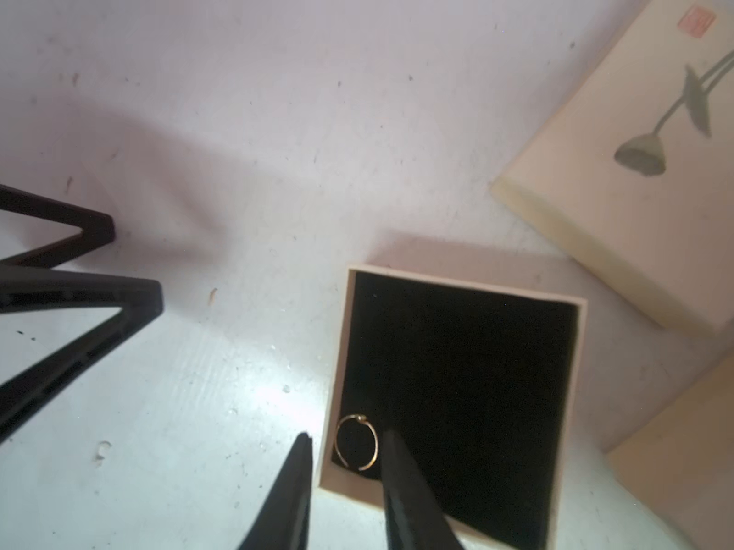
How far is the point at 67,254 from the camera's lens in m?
0.161

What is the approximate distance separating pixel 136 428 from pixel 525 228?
0.224 meters

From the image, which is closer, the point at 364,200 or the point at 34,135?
the point at 364,200

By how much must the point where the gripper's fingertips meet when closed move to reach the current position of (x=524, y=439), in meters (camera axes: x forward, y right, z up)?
(0.020, 0.062, -0.005)

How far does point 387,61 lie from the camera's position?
0.508 ft

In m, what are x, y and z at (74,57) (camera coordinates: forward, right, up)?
(0.182, -0.185, 0.128)

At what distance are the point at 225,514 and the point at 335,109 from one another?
0.203 meters

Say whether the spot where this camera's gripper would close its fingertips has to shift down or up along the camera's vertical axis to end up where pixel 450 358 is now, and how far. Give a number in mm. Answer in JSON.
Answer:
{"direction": "up", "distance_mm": 20}

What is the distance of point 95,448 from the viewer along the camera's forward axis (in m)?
0.167

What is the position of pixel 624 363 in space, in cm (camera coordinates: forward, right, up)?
(13.6, 10.7, -3.4)

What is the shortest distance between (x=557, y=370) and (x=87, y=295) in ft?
0.569

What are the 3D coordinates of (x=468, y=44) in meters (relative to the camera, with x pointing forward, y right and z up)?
(0.151, 0.048, 0.103)

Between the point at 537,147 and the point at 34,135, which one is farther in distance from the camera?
the point at 34,135

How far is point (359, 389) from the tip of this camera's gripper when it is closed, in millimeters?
34

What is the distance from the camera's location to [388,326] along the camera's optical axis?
0.128 meters

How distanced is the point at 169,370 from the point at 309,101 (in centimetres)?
15.5

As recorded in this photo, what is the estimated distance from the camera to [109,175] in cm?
17.4

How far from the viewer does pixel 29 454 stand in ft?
0.567

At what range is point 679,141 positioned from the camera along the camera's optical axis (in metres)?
0.118

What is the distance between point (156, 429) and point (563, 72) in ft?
0.862

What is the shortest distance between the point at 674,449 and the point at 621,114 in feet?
0.360

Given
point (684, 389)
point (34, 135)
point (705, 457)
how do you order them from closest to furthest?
point (705, 457) → point (684, 389) → point (34, 135)

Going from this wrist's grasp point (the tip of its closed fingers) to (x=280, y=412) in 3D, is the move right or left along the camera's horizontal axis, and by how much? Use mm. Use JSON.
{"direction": "left", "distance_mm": 39}

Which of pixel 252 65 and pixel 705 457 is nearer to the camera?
pixel 705 457

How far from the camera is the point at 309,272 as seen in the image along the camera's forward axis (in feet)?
0.509

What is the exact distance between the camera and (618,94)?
0.399ft

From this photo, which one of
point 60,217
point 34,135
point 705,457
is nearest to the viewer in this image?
point 705,457
